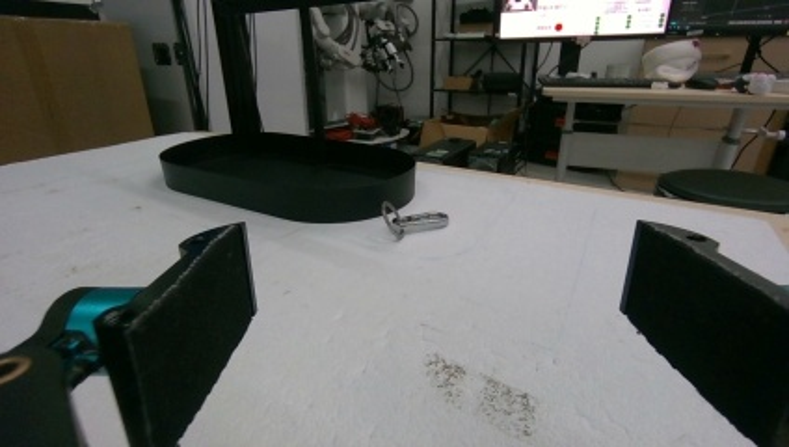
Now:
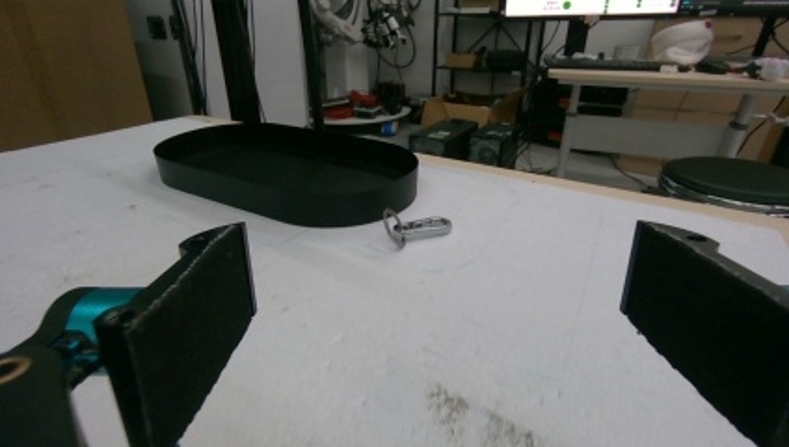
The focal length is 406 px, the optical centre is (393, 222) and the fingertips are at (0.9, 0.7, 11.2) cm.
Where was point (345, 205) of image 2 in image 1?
[345, 202]
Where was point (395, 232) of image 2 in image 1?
[394, 225]
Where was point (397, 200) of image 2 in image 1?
[395, 196]
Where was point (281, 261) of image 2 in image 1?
[283, 252]
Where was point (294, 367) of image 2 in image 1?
[296, 341]
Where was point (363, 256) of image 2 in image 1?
[363, 246]
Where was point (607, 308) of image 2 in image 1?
[602, 288]
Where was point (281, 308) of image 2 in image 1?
[283, 291]
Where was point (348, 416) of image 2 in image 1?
[349, 382]
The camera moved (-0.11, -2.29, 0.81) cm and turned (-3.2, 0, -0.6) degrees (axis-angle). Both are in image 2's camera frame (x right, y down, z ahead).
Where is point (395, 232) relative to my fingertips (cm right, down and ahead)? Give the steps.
In image 1: (394, 225)
Lens distortion: small
Corrected for the turn = (394, 225) rotated by (3.2, 0, 0.6) degrees = (394, 202)
Shift in y = 202 - 232 = -30 px
Pixels from centre = 202 - 222 = -20 px
Depth = (focal length * move down - pixels from centre * move ahead) / shift = (406 * (-2.29) - (-20) * 0.81) / (-30) = (-929.74 - (-16.2)) / (-30) = -913.54 / (-30) = 30.5 cm
Right of the camera = (x - centre x) * depth / focal length = (395 - 393) * 30.5 / 406 = 0.2 cm
Down from the camera = (y - centre y) * depth / focal length = (232 - 222) * 30.5 / 406 = 0.8 cm
From the fingertips = (right, down, depth) - fingertips = (0.2, 0.8, 30.5) - (0.9, 0.7, 11.2) = (-0.7, 0.1, 19.3) cm
Between the fingers? no
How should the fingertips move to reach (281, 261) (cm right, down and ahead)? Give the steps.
In image 1: (283, 252)
Lens distortion: small
Corrected for the turn = (283, 252) rotated by (3.2, 0, 0.6) degrees = (283, 228)
Shift in y = 228 - 261 = -33 px
Pixels from centre = 228 - 222 = 6 px
Depth = (focal length * move down - pixels from centre * move ahead) / shift = (406 * (-2.29) - 6 * 0.81) / (-33) = (-929.74 - 4.86) / (-33) = -934.6 / (-33) = 28.3 cm
Right of the camera = (x - centre x) * depth / focal length = (281 - 393) * 28.3 / 406 = -7.8 cm
Down from the camera = (y - centre y) * depth / focal length = (261 - 222) * 28.3 / 406 = 2.7 cm
From the fingertips = (right, down, depth) - fingertips = (-7.8, 2.7, 28.3) - (0.9, 0.7, 11.2) = (-8.7, 2.0, 17.1) cm
Between the fingers? no
